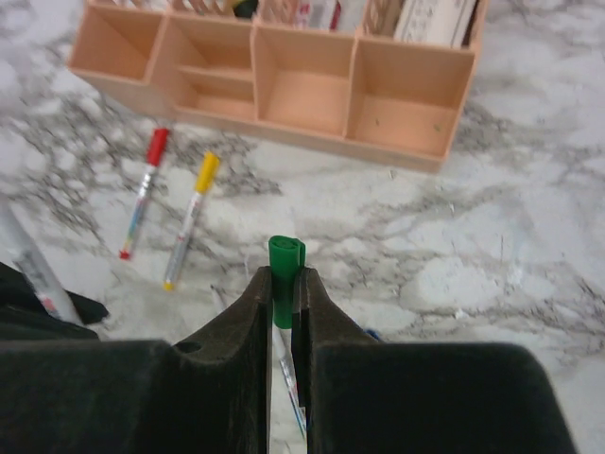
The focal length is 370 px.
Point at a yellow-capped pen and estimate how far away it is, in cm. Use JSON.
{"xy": [209, 167], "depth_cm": 36.2}
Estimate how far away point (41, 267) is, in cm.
15.9
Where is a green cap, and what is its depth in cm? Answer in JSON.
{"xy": [286, 251], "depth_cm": 13.5}
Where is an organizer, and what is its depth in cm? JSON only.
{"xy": [274, 66], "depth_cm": 32.7}
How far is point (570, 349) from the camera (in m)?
0.29
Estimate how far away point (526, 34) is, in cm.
32.5
